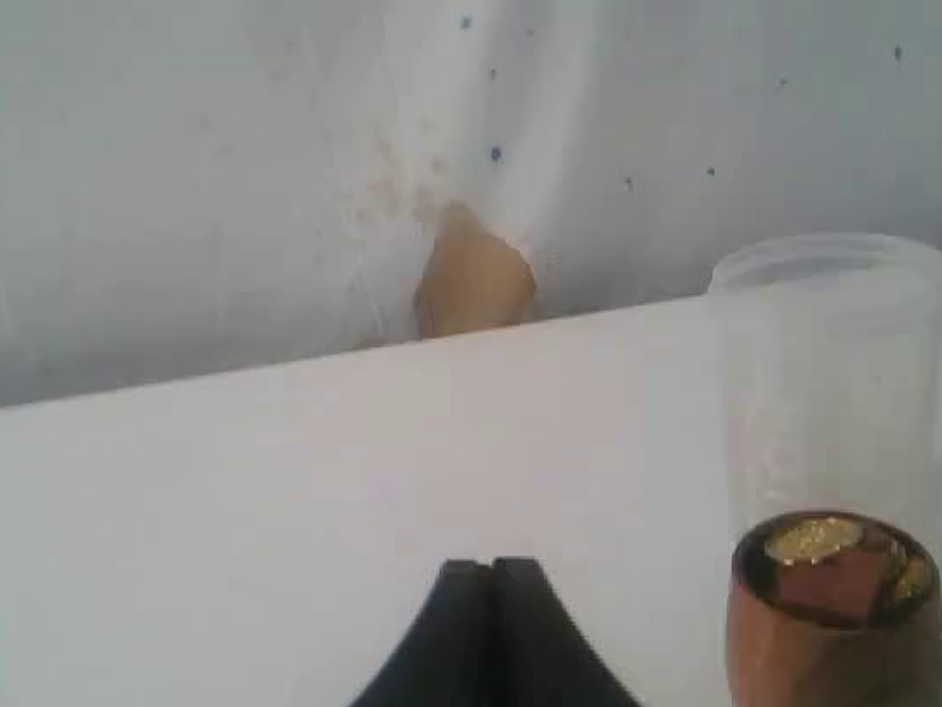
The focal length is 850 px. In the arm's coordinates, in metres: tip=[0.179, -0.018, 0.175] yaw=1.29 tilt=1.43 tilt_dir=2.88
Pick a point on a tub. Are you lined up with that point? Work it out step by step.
Tub: pixel (831, 376)
Spot straight below the gripper: below the picture
Gap right in the picture ≈ 0.129 m
Gap up in the picture ≈ 0.215 m
Picture right, in the arm's axes = (cos(yaw), sin(yaw)) = (cos(1.29), sin(1.29)) = (0.277, 0.961)
Picture up, in the arm's axes = (-sin(yaw), cos(yaw)) = (-0.961, 0.277)
Move = gap right × picture right + gap up × picture up = 0.129 × (0.277, 0.961) + 0.215 × (-0.961, 0.277) = (-0.171, 0.184) m
Target = tip + move = (0.179, -0.018) + (-0.171, 0.184) = (0.008, 0.166) m
Distance to move = √((-0.171)² + 0.184²) = 0.251 m
Lined up (within 0.02 m)? 0.251 ≥ 0.02, so no
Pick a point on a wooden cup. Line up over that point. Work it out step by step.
Wooden cup: pixel (838, 654)
Spot straight below the gripper: below the picture
Gap right in the picture ≈ 0.098 m
Gap up in the picture ≈ 0.115 m
Picture right, in the arm's axes = (cos(yaw), sin(yaw)) = (cos(1.29), sin(1.29)) = (0.277, 0.961)
Picture up, in the arm's axes = (-sin(yaw), cos(yaw)) = (-0.961, 0.277)
Move = gap right × picture right + gap up × picture up = 0.098 × (0.277, 0.961) + 0.115 × (-0.961, 0.277) = (-0.083, 0.126) m
Target = tip + move = (0.179, -0.018) + (-0.083, 0.126) = (0.096, 0.108) m
Distance to move = √((-0.083)² + 0.126²) = 0.151 m
Lined up already (within 0.02 m)? 0.151 ≥ 0.02, so no
